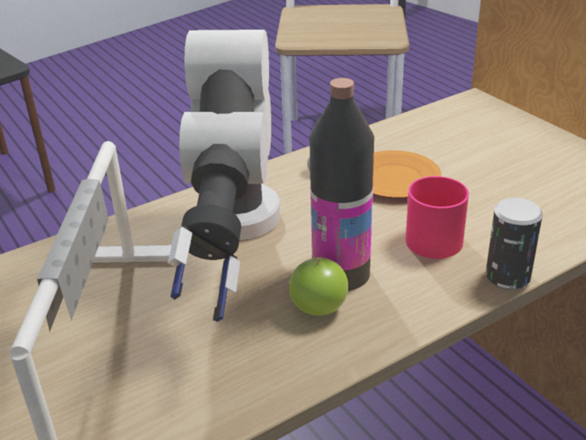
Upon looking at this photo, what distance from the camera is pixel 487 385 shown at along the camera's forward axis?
1.877 m

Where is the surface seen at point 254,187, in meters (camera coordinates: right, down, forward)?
(-0.062, -0.052, 1.227)

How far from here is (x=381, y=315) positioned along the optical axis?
108.0cm

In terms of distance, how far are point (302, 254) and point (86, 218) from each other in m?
0.377

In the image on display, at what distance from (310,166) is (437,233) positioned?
24.3cm

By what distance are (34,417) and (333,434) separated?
3.530 feet

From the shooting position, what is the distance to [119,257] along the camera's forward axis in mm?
1195

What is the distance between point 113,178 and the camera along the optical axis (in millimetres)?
1120

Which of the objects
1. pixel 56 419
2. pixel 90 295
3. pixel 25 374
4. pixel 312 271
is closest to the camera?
pixel 25 374

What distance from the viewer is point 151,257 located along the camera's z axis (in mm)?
1194

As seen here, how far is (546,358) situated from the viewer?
1.787 m

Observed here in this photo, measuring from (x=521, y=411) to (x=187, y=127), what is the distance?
3.833ft

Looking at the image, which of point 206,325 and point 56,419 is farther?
point 206,325

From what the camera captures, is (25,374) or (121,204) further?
(121,204)

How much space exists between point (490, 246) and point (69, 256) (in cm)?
58.7

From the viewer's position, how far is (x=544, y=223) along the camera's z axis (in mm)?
1253

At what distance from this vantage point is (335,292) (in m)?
1.043

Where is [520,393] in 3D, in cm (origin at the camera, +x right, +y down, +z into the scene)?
(54.9, 41.8, 185.2)

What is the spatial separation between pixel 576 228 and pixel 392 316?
37.7cm

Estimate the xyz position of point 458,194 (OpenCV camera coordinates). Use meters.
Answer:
(0.258, -0.040, 1.199)

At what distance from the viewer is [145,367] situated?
101.2 centimetres

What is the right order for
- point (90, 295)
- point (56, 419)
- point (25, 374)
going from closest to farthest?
point (25, 374)
point (56, 419)
point (90, 295)
